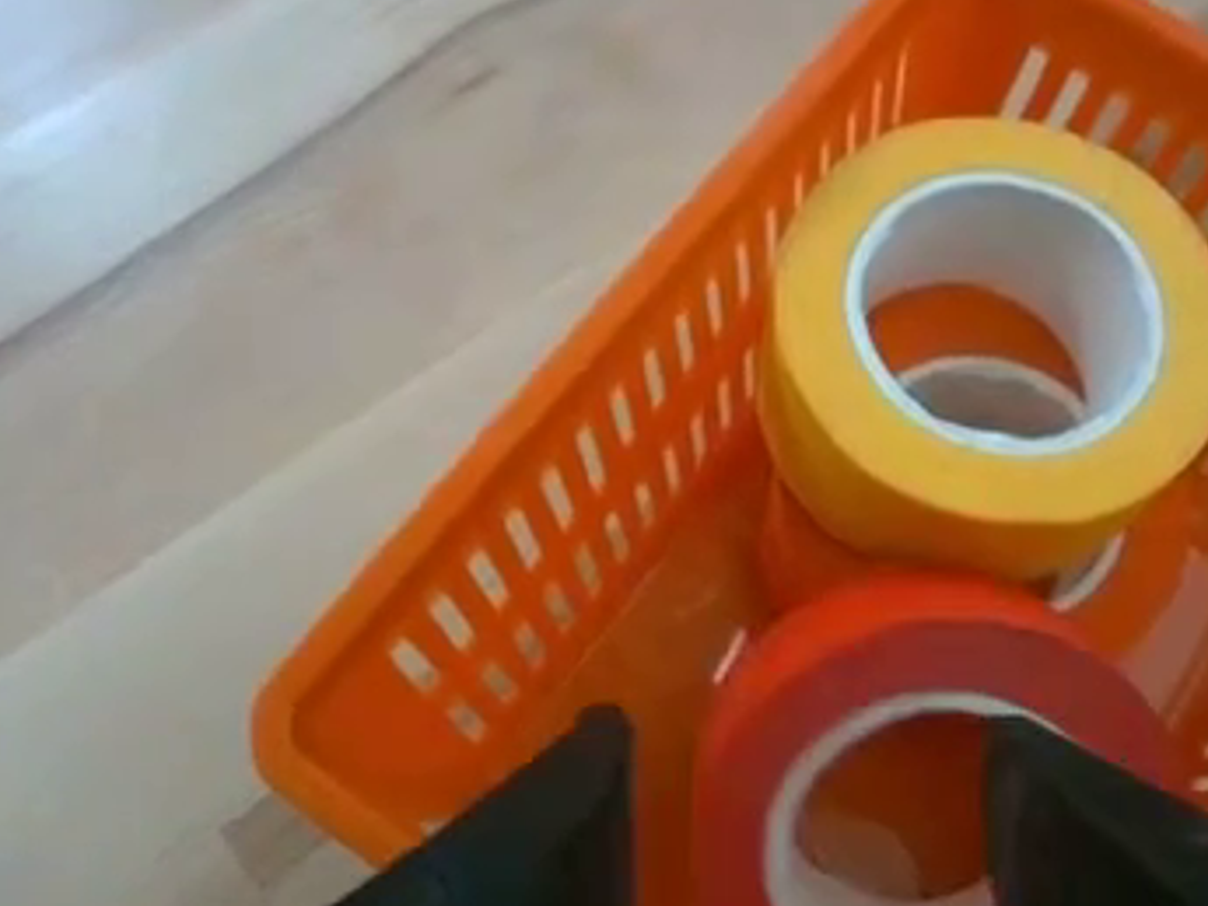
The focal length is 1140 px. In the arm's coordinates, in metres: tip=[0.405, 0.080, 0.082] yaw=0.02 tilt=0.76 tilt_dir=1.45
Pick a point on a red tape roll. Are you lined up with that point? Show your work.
Red tape roll: at (894, 802)
Spot straight below the gripper: (774, 807)
Error right in the image ≈ 0.019 m
Error up in the image ≈ 0.005 m
Image right, in the arm's axes = (cos(yaw), sin(yaw)) = (cos(0.02), sin(0.02)) = (1.000, 0.020)
Image up, in the arm's axes = (-sin(yaw), cos(yaw)) = (-0.020, 1.000)
Move = error right × image right + error up × image up = 0.019 × (1.000, 0.020) + 0.005 × (-0.020, 1.000) = (0.019, 0.005) m
Target = tip + move = (0.405, 0.080) + (0.019, 0.005) = (0.424, 0.085) m
Distance to move = √(0.019² + 0.005²) = 0.01965 m
Lined up (within 0.02 m)? 0.01965 < 0.02, so yes
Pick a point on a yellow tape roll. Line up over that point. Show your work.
Yellow tape roll: at (999, 344)
Spot straight below the gripper: (774, 807)
Error right in the image ≈ 0.033 m
Error up in the image ≈ 0.064 m
Image right, in the arm's axes = (cos(yaw), sin(yaw)) = (cos(0.02), sin(0.02)) = (1.000, 0.020)
Image up, in the arm's axes = (-sin(yaw), cos(yaw)) = (-0.020, 1.000)
Move = error right × image right + error up × image up = 0.033 × (1.000, 0.020) + 0.064 × (-0.020, 1.000) = (0.032, 0.065) m
Target = tip + move = (0.405, 0.080) + (0.032, 0.065) = (0.437, 0.145) m
Distance to move = √(0.032² + 0.065²) = 0.072 m
Lined up before the move (within 0.02 m)? 0.072 ≥ 0.02, so no
